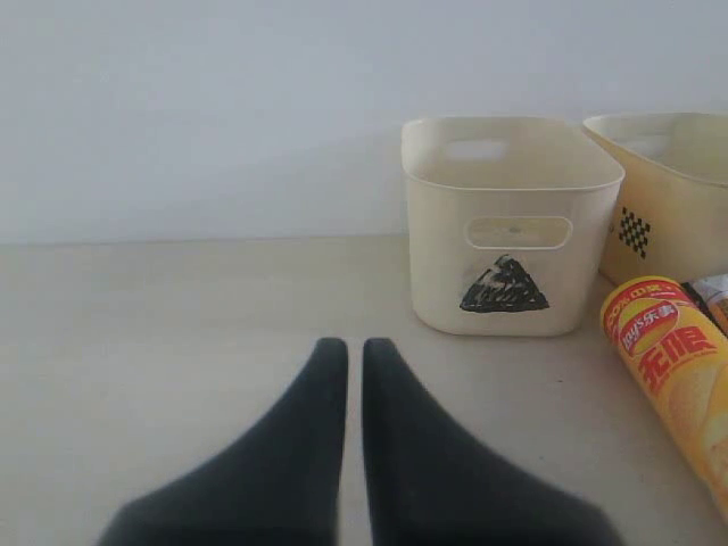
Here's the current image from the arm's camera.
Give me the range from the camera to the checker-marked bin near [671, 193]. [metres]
Depth: 0.451 metres.
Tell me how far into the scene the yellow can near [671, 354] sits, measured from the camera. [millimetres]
370 millimetres, roughly.
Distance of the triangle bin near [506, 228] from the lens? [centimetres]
45.4 centimetres or so.
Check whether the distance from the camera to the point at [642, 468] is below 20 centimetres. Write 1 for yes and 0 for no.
0
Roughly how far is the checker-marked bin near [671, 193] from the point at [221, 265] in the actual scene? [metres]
Looks like 0.456 metres.
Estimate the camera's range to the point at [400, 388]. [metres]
It's about 0.093 metres away.
